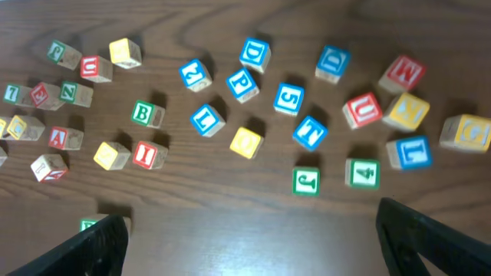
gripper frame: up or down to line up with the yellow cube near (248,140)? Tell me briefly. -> It's down in the gripper's frame.
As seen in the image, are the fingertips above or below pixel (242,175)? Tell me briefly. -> In the image, the fingertips are below pixel (242,175).
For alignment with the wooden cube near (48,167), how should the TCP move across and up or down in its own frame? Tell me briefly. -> Move 0.288 m to the left and 0.120 m down.
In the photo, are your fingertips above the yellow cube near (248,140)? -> No.
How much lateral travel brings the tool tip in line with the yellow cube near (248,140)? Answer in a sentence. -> The left/right gap between the gripper fingers and the yellow cube near (248,140) measures 0.005 m to the right.
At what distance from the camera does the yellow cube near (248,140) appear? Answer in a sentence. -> From the lens, the yellow cube near (248,140) is about 0.302 m away.
